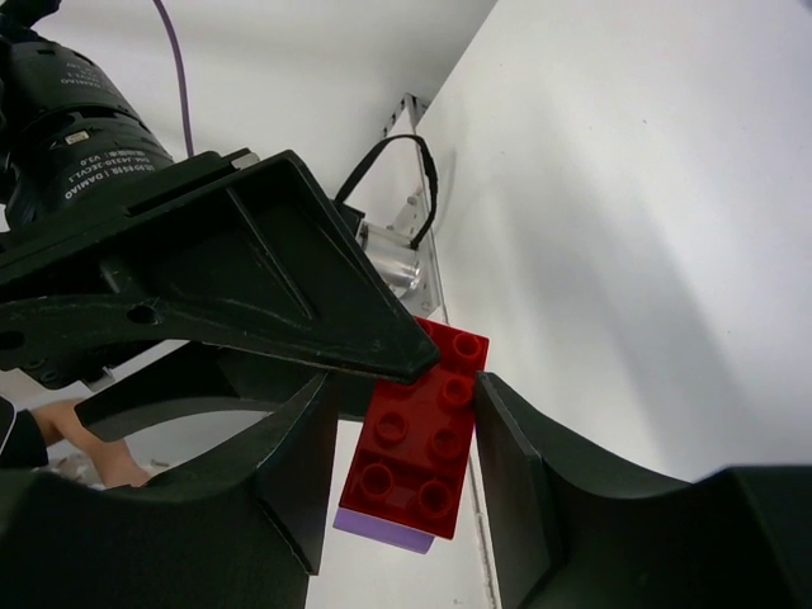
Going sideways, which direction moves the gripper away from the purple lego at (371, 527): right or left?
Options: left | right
right
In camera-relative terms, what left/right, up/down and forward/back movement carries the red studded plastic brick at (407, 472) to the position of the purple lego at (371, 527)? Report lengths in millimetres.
left by 10mm, down by 16mm and forward by 1mm
